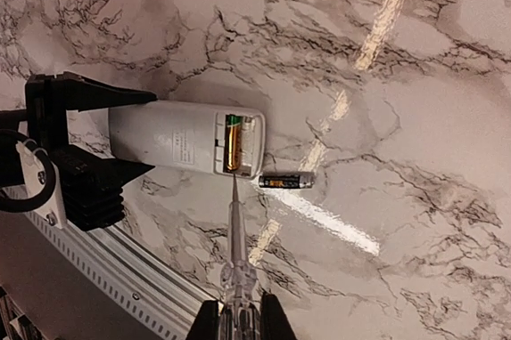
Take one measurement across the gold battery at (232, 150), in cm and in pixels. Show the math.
True size: about 4.3 cm
Endpoints: (232, 171), (233, 115)
Apparent size = sqrt((233 - 232)^2 + (171 - 115)^2) = 56 px
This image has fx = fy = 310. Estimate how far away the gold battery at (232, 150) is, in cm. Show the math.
Depth = focal length * true size / apparent size = 310 * 4.3 / 56 = 23.8 cm
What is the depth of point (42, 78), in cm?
18.3
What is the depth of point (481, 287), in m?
0.187
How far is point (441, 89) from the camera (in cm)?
17.7
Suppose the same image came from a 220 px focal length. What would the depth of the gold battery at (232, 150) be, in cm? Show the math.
Depth = focal length * true size / apparent size = 220 * 4.3 / 56 = 16.9 cm
